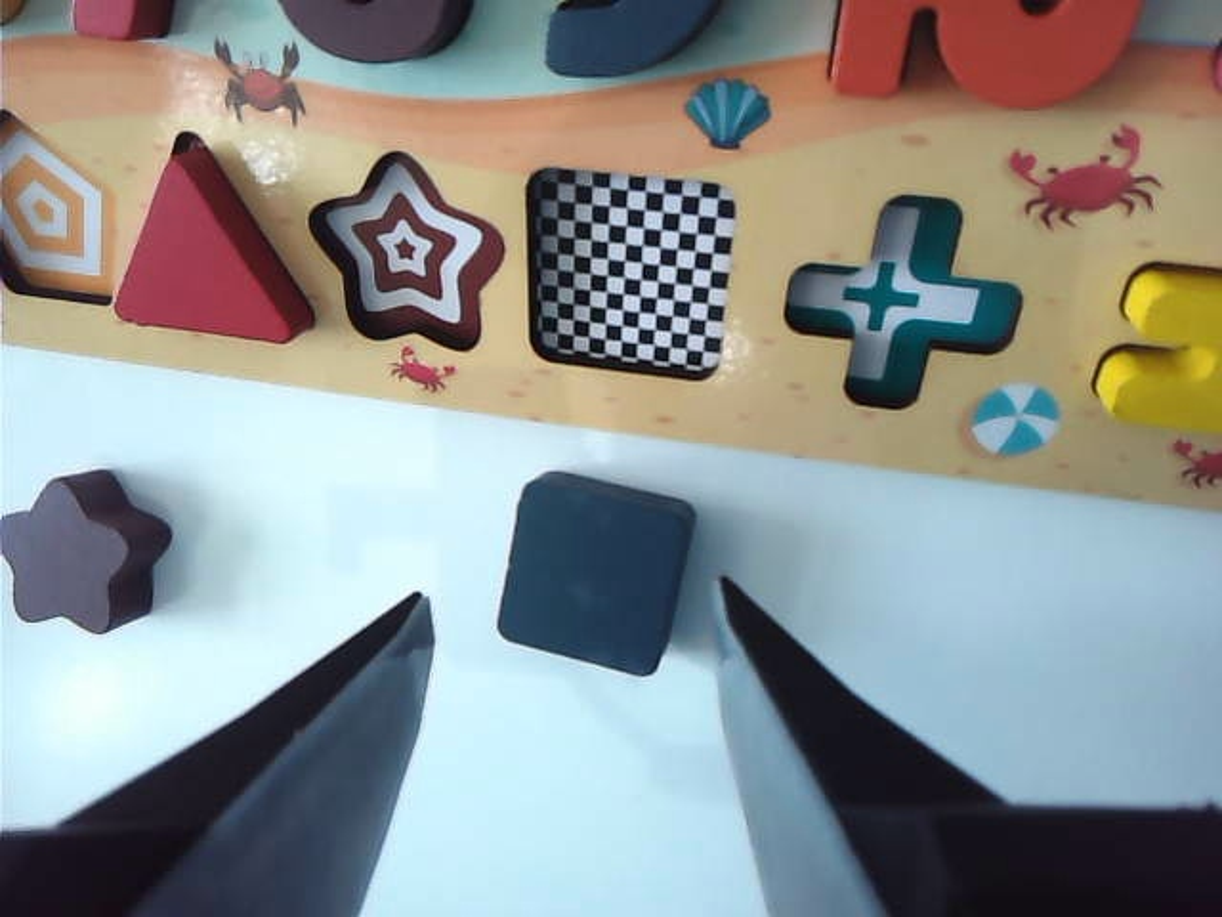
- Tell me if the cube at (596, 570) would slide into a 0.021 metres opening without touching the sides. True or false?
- false
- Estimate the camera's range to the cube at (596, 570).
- Close to 0.16 metres.
